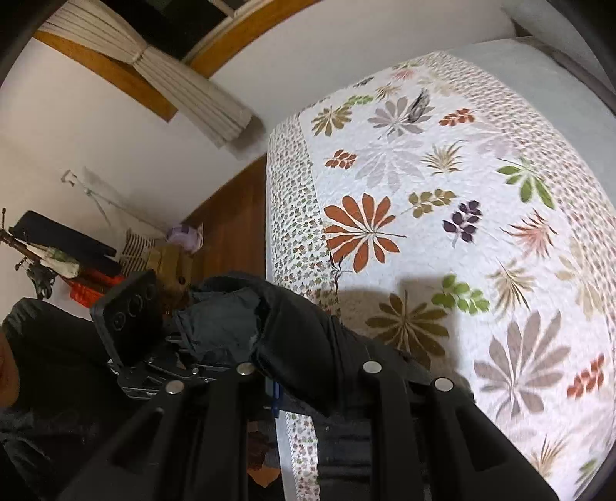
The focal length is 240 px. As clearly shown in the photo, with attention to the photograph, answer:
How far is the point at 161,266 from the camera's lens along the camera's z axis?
1511mm

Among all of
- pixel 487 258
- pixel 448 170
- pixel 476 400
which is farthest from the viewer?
pixel 448 170

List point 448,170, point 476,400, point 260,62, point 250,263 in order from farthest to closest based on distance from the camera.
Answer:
point 250,263
point 260,62
point 448,170
point 476,400

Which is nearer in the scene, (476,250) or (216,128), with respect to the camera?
(476,250)

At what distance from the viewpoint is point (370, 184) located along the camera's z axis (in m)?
0.471

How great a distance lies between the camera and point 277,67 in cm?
91.4

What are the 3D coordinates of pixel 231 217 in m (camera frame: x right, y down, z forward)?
(-0.563, -0.345, 1.698)

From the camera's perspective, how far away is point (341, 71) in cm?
94.9

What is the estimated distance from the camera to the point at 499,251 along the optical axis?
0.295 m

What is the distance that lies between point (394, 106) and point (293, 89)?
808 millimetres

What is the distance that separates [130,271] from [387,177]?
1.654 metres

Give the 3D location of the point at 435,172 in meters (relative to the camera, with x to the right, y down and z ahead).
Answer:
(0.259, -0.183, 0.403)

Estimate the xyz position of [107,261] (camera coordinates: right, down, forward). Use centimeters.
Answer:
(-108.1, -0.7, 94.7)

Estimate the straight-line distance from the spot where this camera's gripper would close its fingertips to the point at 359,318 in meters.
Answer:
0.282

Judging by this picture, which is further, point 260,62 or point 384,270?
point 260,62

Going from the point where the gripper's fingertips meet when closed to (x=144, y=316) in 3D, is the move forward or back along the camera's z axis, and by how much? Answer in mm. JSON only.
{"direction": "forward", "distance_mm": 73}

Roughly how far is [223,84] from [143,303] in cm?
127.8

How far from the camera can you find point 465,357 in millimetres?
277

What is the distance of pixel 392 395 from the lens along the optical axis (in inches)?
2.66

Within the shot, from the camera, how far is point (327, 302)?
1.422ft

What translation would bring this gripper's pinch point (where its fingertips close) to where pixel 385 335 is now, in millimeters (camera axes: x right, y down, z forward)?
(126, 81, 228)

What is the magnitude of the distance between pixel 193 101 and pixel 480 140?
4.002 feet

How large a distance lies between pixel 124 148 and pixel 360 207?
1668 millimetres

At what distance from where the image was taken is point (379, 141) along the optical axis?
1.634 ft

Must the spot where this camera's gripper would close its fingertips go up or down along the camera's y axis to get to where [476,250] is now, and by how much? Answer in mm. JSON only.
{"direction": "up", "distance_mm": 57}

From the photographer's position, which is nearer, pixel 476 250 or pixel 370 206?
pixel 476 250

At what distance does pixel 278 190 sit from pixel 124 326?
0.535 metres
